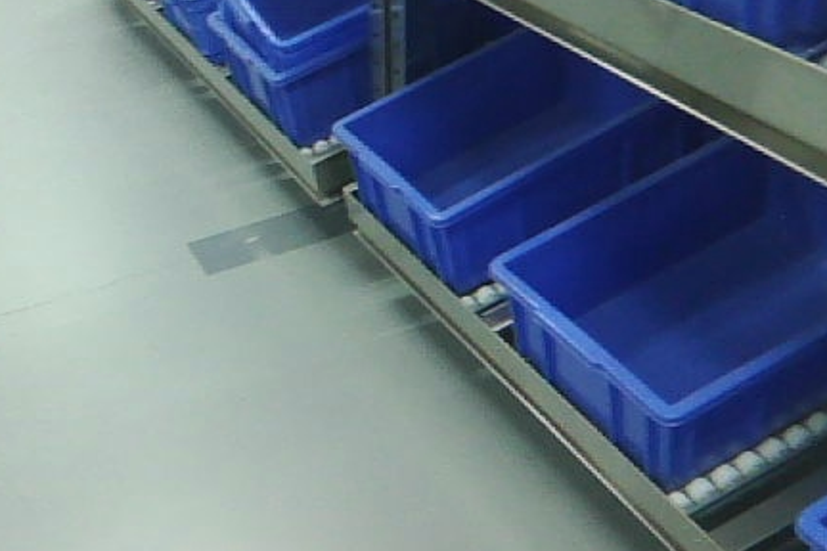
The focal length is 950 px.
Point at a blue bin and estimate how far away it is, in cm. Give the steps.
Pixel: (705, 308)
Endpoints: (646, 180), (783, 423)
Apparent size = sqrt((783 - 646)^2 + (423 - 180)^2) = 279 px
Real size: about 35.8 cm
Distance from the camera = focal length * real size / apparent size = 950 * 35.8 / 279 = 121.9 cm
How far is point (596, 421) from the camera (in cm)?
118.5
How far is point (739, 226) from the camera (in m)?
1.348
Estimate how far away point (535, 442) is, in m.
1.449
